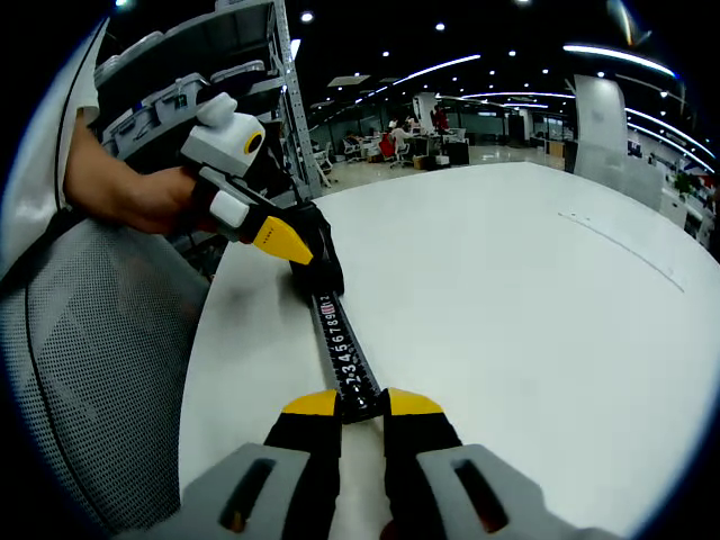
**What's the distance from my viewpoint to the blade at (342, 344)?**
I'd say 0.152 m.

**Give me the range from the camera to point (363, 132).**
Somewhere near 5.430 m.

**what is distance between the blade at (342, 344) and point (269, 289)**
That's roughly 0.152 m.

**Work out which of point (278, 316) and point (305, 350) is closer to the camera.**
Should be point (305, 350).

**what is distance of point (351, 271) to the camera**
Depth: 0.264 m.

**what depth is point (465, 174) at**
0.593 m or so.

**Say which is nearer to the lens: point (554, 300) or point (269, 289).**
That's point (554, 300).

